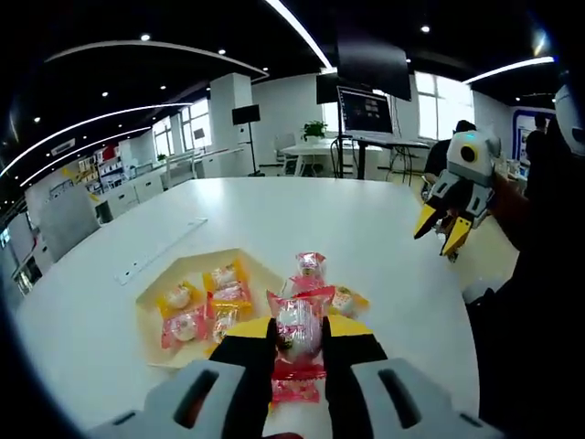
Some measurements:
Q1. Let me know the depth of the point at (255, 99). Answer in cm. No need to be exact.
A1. 435cm.

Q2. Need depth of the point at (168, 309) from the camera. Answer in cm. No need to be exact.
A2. The point at (168, 309) sits about 19cm away.

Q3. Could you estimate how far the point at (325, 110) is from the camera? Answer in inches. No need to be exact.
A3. It's about 163in away.

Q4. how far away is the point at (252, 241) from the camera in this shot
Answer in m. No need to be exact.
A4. Somewhere near 0.37m.

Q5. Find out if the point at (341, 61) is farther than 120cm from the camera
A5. No

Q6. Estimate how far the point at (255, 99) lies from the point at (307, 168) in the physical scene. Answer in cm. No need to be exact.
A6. About 351cm.

